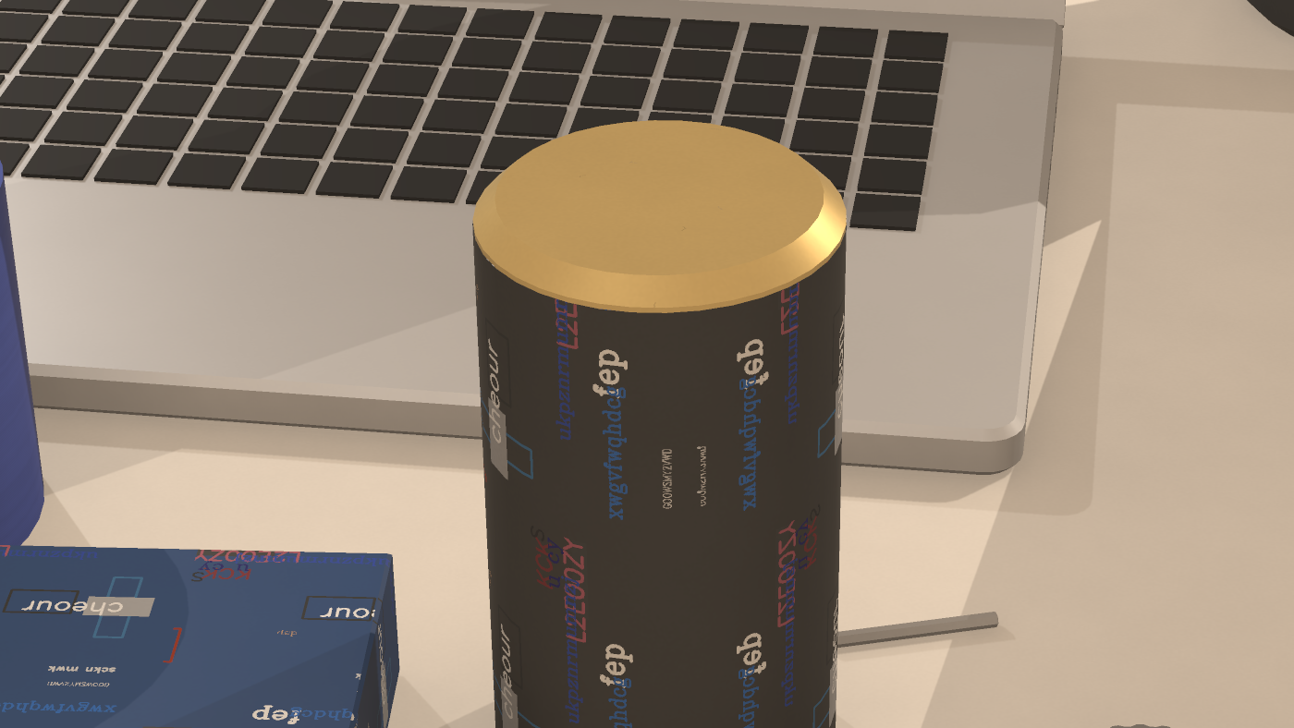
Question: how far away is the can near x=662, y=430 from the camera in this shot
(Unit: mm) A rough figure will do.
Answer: 560 mm

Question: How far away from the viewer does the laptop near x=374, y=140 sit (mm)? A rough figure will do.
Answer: 832 mm

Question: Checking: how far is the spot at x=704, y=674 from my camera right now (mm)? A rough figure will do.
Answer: 587 mm

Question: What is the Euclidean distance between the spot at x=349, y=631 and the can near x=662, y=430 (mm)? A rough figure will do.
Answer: 93 mm

